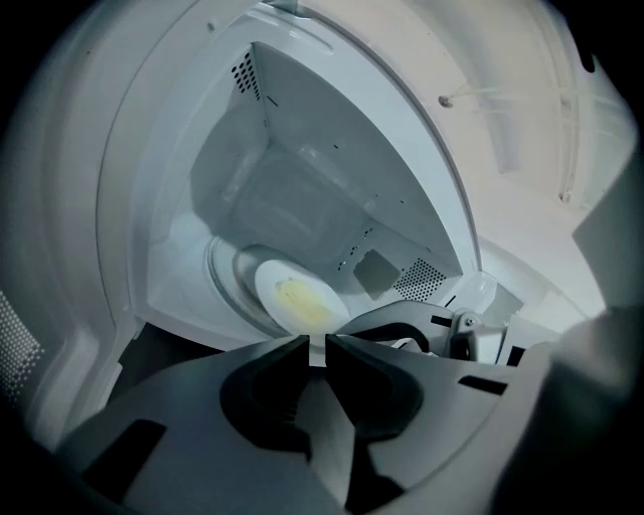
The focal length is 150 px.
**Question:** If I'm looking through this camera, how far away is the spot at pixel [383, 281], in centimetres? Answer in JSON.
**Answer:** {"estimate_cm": 26.6}

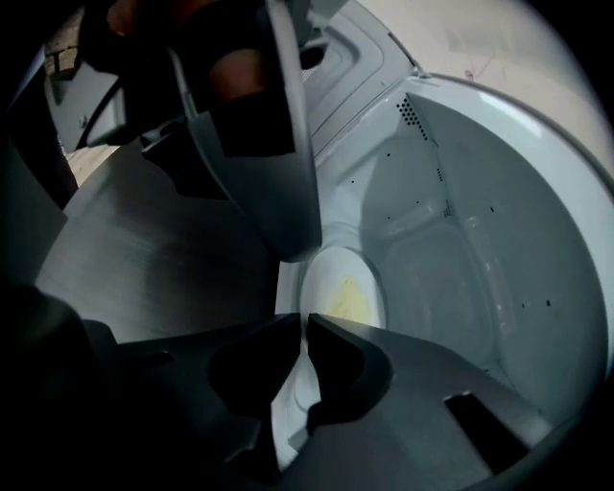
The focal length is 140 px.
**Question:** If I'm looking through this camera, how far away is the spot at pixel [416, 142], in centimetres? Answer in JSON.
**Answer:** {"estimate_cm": 12.7}

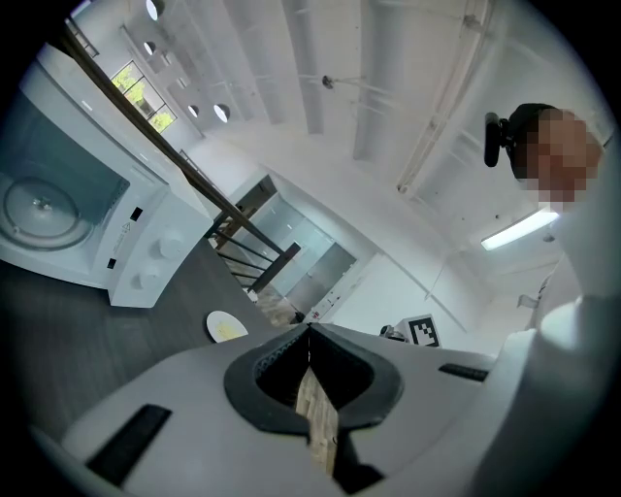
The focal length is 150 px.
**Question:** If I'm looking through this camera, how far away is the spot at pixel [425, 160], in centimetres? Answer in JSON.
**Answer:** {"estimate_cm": 170.8}

